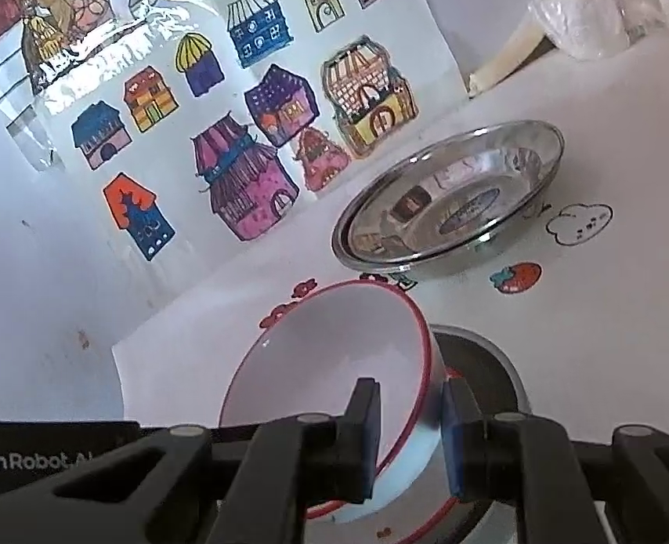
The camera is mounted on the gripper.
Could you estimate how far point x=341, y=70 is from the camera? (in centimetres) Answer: Maybe 52.4 centimetres.
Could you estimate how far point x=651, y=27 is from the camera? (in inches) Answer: Estimated at 18.3 inches.
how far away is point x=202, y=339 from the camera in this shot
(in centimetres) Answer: Looks like 45.7 centimetres.
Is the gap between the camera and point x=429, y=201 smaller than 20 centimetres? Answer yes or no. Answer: no
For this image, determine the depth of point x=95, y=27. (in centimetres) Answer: It's 44.0 centimetres away.
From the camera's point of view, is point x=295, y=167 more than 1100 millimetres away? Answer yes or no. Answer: no
